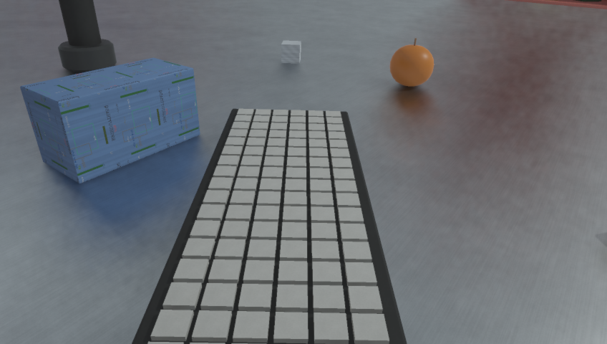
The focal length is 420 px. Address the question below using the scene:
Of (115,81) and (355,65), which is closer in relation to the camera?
(115,81)

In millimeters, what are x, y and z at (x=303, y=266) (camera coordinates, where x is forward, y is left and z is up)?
(238, 0, -54)

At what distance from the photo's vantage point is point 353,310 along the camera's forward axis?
0.212 m

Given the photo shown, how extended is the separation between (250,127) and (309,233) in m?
0.181

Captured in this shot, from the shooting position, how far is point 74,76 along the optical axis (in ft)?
1.201

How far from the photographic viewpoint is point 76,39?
2.004ft

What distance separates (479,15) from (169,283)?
129.3 centimetres

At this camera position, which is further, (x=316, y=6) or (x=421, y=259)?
(x=316, y=6)

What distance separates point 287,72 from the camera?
0.648 meters

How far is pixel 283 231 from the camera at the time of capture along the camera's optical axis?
26.6cm

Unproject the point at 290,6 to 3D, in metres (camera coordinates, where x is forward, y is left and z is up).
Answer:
(1.316, 0.040, 0.523)

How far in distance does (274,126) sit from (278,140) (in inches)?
1.29

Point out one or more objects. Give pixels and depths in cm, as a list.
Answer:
- keyboard (278, 243): 26.0 cm
- cube (290, 51): 69.0 cm
- box (112, 115): 34.6 cm

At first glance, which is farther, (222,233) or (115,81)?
(115,81)

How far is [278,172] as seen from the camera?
33.4 cm

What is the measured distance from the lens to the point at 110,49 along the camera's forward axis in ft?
2.084

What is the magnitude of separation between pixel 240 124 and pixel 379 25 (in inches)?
29.51

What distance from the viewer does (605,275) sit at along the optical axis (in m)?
0.263
